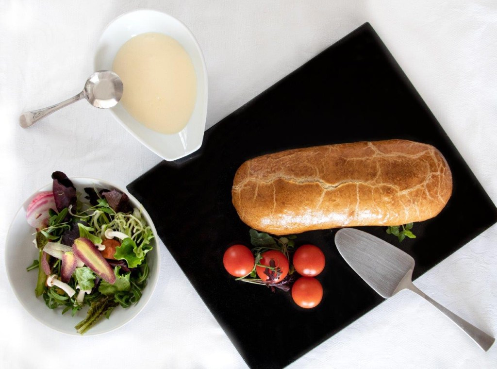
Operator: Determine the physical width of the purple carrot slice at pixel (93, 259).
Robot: 19 mm.
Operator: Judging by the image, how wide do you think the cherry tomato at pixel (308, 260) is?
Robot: 38 mm.
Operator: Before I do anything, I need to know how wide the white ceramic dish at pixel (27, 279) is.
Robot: 170 mm.
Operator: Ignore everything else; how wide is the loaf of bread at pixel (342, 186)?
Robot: 94 mm.
